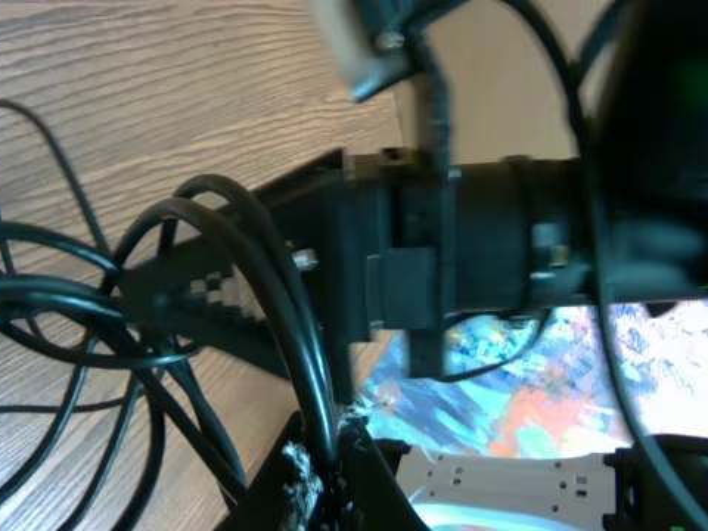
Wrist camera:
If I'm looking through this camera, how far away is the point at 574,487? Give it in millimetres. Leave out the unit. 360
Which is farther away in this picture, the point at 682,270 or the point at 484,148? point at 484,148
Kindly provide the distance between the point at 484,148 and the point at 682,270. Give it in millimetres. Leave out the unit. 762
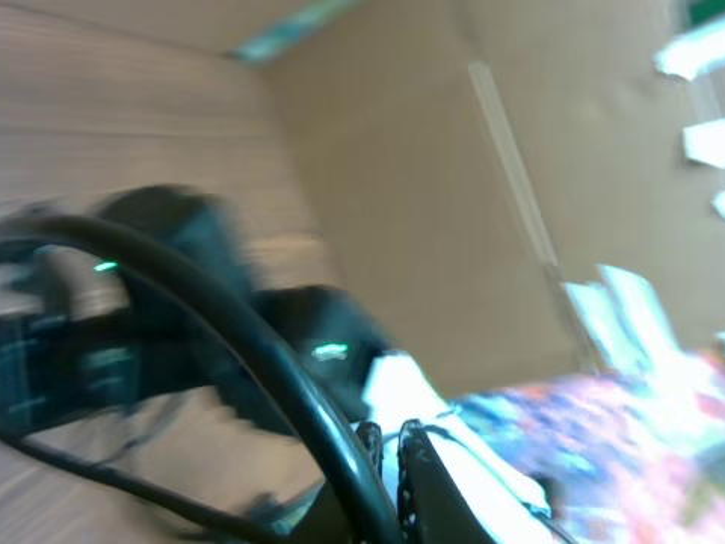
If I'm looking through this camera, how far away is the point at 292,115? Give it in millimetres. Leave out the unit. 1050
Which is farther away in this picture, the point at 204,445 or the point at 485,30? point at 485,30
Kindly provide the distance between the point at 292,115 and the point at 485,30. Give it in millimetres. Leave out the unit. 430
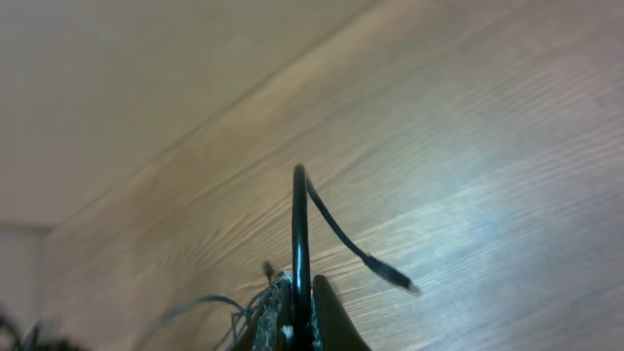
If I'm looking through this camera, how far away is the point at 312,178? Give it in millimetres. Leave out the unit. 555
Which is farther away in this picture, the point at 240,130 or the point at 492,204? point at 240,130
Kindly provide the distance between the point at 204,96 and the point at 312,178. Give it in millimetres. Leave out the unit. 304
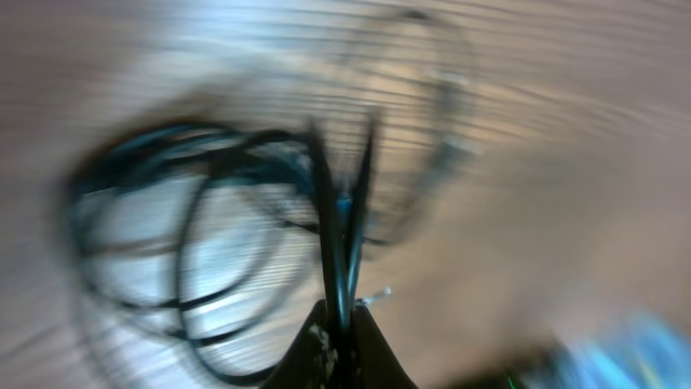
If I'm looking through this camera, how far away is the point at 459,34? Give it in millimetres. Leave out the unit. 234
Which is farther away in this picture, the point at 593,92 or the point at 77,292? point at 593,92
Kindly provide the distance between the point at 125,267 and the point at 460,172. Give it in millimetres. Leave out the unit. 248
